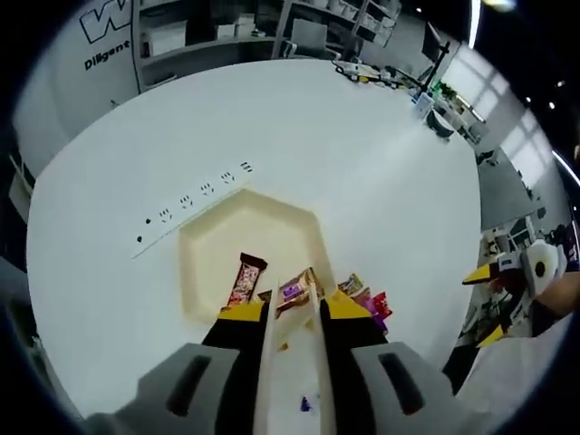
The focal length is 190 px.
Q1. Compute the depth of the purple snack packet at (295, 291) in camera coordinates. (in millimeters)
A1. That's 230mm.

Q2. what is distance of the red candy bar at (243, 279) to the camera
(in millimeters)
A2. Its depth is about 228mm.

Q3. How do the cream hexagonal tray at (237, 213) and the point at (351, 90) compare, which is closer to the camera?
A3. Pretty sure it's the cream hexagonal tray at (237, 213).

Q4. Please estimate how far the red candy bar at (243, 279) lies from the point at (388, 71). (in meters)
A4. Roughly 1.574m in a straight line.

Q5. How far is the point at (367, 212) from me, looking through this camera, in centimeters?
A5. It's roughly 34.7cm from the lens.

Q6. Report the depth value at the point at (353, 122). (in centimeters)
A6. 50.9cm.

